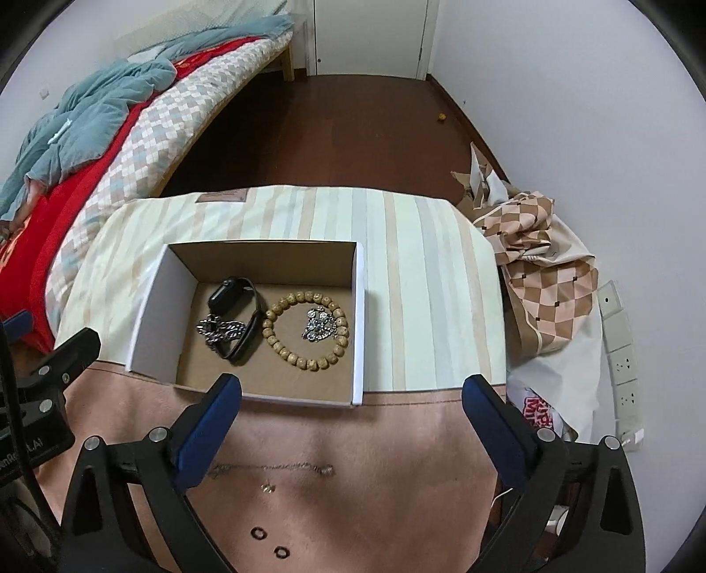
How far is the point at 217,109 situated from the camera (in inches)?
23.65

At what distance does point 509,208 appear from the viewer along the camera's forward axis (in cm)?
56.2

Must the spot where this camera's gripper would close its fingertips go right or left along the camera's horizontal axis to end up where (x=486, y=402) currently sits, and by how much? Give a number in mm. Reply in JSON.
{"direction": "right", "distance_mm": 48}

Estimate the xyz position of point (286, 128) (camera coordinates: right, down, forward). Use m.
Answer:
(-0.330, -0.868, 1.159)

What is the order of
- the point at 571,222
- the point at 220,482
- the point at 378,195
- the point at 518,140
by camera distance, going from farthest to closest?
the point at 518,140
the point at 571,222
the point at 378,195
the point at 220,482

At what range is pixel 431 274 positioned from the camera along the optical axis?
27.2 cm

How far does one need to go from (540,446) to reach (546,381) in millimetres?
600

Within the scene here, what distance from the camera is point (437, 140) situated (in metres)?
1.148

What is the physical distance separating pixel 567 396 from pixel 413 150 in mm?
1131

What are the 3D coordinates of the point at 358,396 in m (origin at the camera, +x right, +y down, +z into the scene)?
(0.005, 0.058, 0.155)

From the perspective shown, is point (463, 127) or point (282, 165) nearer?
point (282, 165)

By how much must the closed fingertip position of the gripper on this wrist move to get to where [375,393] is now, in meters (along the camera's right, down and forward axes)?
(0.020, 0.044, 0.094)

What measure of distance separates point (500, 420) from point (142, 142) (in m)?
0.710

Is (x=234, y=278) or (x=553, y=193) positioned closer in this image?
(x=234, y=278)

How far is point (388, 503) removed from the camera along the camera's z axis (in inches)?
7.08

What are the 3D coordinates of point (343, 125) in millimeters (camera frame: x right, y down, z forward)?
(-36, -879, 1175)

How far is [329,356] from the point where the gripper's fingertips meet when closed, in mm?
101

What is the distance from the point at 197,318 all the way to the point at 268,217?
5.51 inches

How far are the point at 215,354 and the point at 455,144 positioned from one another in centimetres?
140.8

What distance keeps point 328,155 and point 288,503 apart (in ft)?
3.882

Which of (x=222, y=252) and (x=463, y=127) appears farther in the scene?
(x=463, y=127)

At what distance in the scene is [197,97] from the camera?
0.510 m

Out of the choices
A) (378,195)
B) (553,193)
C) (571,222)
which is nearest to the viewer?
(378,195)

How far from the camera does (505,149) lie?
895 mm

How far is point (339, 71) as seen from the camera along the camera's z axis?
1.555 meters

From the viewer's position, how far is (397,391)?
22.4 centimetres

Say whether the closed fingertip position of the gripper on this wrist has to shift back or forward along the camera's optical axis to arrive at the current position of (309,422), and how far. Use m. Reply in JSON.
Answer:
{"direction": "forward", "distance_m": 0.081}
